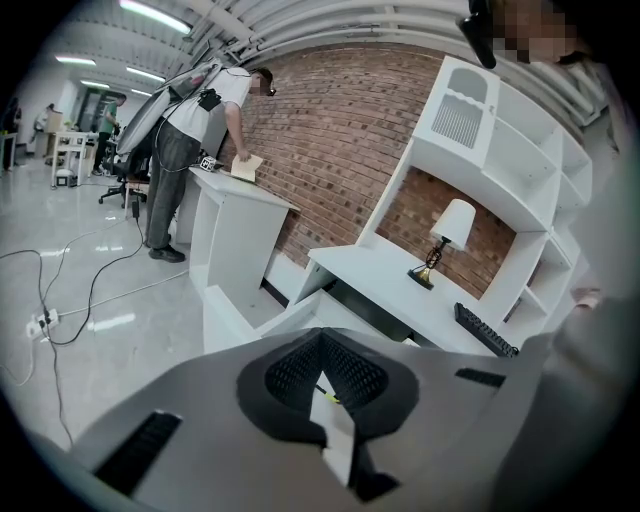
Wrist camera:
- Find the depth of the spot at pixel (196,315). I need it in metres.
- 0.729 m.
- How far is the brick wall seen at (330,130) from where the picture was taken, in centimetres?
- 89.9 cm.
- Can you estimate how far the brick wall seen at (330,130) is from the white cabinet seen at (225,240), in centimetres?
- 101.4 cm.
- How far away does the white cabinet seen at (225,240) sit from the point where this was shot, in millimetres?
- 714 mm.
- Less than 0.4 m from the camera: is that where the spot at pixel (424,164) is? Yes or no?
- No.
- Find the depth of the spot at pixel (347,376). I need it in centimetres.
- 7.7 cm.
